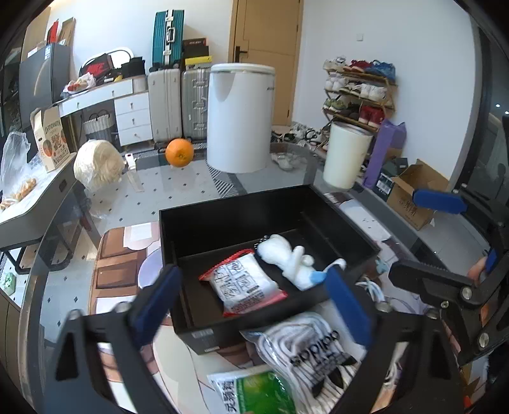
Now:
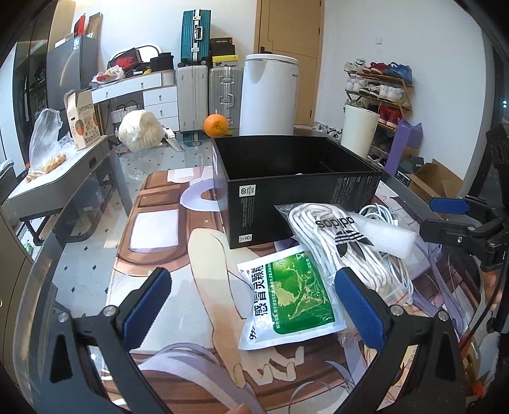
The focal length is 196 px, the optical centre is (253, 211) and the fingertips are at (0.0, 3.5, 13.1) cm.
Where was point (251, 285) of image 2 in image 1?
[222, 399]
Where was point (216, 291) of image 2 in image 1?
[190, 403]
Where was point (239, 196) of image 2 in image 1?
[194, 337]
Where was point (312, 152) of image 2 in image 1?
[291, 204]
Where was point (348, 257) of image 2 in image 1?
[325, 392]
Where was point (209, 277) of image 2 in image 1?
[180, 386]
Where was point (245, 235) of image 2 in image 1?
[211, 348]
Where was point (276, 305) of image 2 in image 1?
out of view
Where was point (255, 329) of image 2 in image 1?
out of view
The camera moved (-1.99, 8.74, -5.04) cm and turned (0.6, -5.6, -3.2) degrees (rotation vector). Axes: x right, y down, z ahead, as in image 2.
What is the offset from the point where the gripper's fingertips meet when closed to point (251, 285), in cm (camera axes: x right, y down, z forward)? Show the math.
Same point in image 1: (222, 399)
Lens distortion: too large to triangulate
Depth by eye ≈ 15.4 cm
Right of the camera ≈ -0.2 cm
Down from the camera ≈ 6.1 cm
From the fingertips = (right, down, depth) − fingertips = (-0.2, 6.1, 15.4) − (0.0, 3.5, 13.1) = (-0.2, 2.6, 2.3) cm
Would the fingertips close on that exact spot? no
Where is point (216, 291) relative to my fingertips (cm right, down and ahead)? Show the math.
Same point in image 1: (190, 403)
Lens distortion: too large to triangulate
Depth by eye ≈ 14.9 cm
Right of the camera ≈ -3.0 cm
Down from the camera ≈ 6.6 cm
From the fingertips = (right, down, depth) − fingertips = (-3.0, 6.6, 14.9) − (0.0, 3.5, 13.1) = (-3.0, 3.1, 1.8) cm
Would the fingertips close on that exact spot? no
